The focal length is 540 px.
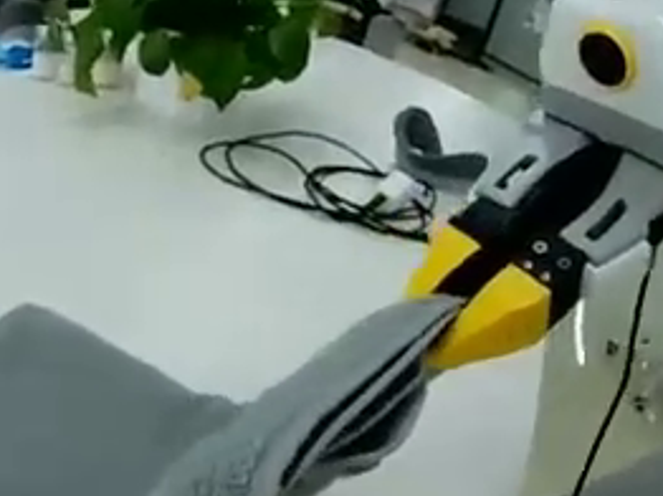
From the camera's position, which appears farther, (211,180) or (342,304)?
(211,180)

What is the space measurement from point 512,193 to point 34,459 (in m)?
0.290

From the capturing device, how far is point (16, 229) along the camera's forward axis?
16.45 inches

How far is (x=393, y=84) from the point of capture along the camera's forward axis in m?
1.405

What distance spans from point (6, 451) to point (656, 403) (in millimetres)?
2576

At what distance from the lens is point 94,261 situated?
420 millimetres

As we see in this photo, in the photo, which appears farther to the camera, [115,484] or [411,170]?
[411,170]

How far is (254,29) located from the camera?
2.016 feet

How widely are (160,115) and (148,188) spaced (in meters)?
0.223

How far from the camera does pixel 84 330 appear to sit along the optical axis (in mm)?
355

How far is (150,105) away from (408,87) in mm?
877

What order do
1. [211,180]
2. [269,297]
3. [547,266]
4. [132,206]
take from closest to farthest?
[547,266], [269,297], [132,206], [211,180]

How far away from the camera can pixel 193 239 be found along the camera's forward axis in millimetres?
498

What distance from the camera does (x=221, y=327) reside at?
411 millimetres

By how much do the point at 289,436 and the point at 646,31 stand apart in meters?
0.201

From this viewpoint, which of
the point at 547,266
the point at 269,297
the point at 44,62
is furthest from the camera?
the point at 44,62

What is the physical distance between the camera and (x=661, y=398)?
2.135 m

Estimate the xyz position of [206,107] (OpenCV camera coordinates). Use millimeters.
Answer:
(-190, -220, 801)

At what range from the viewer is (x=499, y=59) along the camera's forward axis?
20.289ft

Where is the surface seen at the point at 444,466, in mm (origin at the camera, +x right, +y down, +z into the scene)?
(88, 160, 371)

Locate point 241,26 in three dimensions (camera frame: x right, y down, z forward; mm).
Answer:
(-101, -270, 607)

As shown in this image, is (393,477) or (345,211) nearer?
(393,477)

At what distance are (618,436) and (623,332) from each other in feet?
3.099
